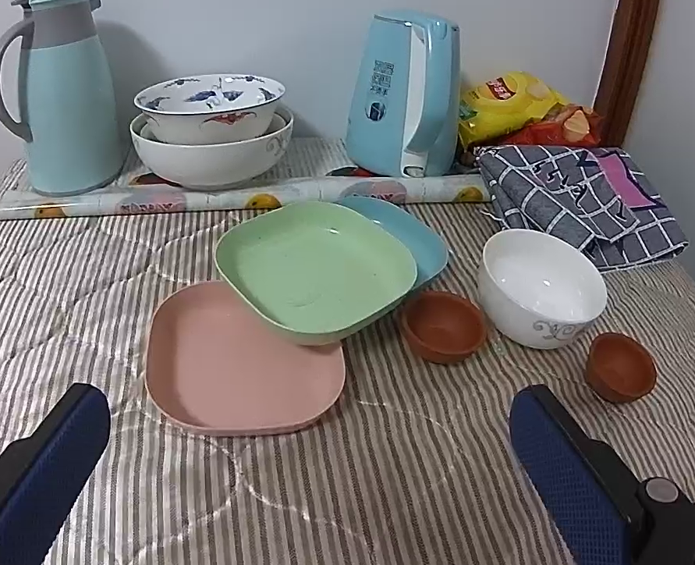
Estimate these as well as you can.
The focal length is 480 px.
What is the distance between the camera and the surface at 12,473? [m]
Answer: About 0.067 m from the camera.
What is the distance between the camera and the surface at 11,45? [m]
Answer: About 0.456 m from the camera.
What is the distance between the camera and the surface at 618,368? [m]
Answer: About 0.383 m from the camera.
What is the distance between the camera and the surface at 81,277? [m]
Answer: About 0.408 m from the camera.
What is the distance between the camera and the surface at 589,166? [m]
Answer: About 0.557 m from the camera.
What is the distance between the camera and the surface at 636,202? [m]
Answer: About 0.558 m from the camera.
